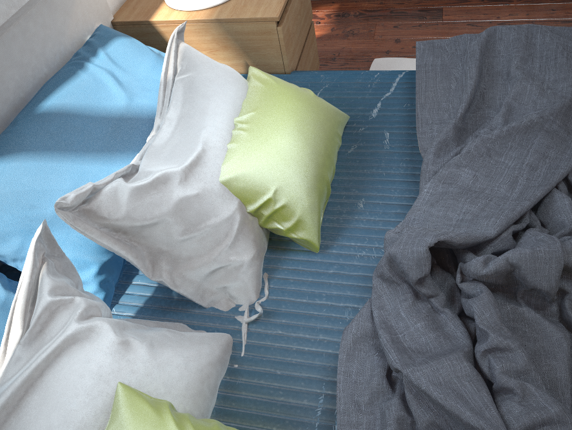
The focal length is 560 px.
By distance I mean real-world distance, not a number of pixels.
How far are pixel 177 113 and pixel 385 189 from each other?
0.56 metres

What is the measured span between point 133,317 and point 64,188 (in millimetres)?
334

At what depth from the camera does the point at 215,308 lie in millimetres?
1291

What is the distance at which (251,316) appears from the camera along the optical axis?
4.15ft

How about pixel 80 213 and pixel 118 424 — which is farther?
pixel 80 213

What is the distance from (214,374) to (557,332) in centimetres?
62

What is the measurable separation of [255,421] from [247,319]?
0.68 feet

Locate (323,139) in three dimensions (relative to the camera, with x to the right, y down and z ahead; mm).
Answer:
(94, -189, 1402)

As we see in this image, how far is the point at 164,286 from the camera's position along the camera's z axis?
1356mm

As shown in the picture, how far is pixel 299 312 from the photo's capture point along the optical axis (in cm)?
125

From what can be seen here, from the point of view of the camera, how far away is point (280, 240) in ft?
4.55

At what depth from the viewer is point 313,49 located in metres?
2.17

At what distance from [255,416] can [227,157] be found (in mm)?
535

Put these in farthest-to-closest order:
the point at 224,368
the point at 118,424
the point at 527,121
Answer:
the point at 527,121
the point at 224,368
the point at 118,424

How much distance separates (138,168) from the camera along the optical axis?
1315 millimetres

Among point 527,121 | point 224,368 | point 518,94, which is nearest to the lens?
point 224,368

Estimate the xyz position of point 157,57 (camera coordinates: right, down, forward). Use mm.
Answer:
(-400, -483, 1685)

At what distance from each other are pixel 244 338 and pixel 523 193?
652 mm

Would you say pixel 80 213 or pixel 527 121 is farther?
pixel 527 121

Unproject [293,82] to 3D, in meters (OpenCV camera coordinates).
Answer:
(0.03, -0.43, 1.80)

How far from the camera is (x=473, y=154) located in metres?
1.27

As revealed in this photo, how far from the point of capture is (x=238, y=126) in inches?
53.6

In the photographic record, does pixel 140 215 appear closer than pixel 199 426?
No
